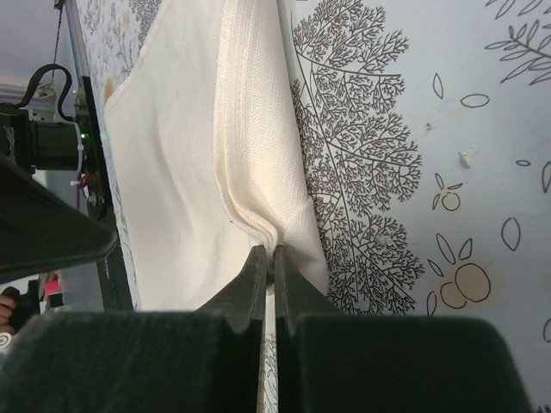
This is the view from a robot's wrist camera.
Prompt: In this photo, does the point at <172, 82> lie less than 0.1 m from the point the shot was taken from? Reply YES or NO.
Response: NO

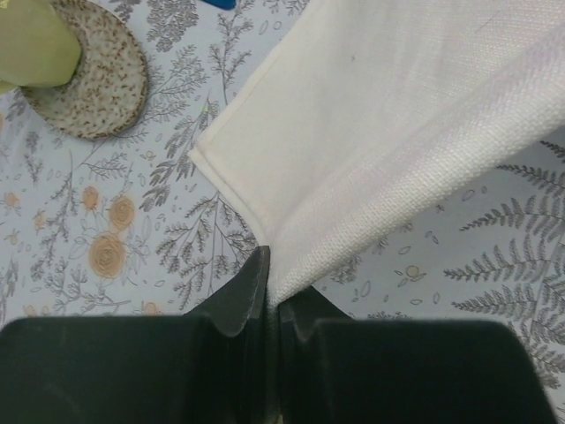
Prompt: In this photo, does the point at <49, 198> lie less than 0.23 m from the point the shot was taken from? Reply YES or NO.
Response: NO

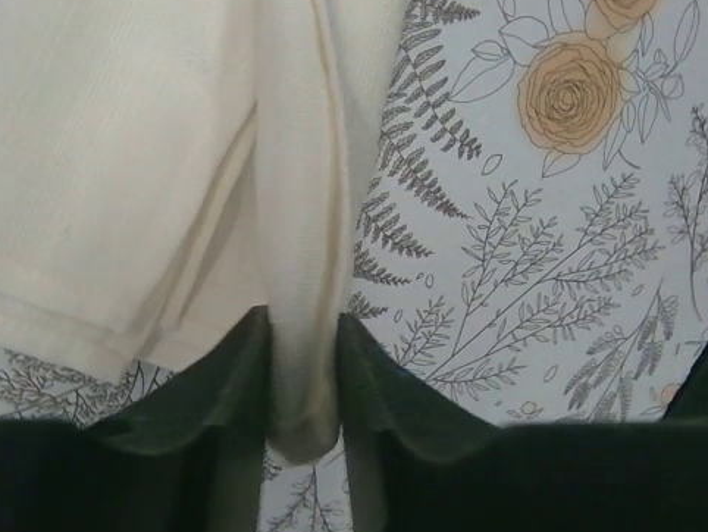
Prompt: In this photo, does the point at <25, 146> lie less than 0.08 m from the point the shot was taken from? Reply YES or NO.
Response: NO

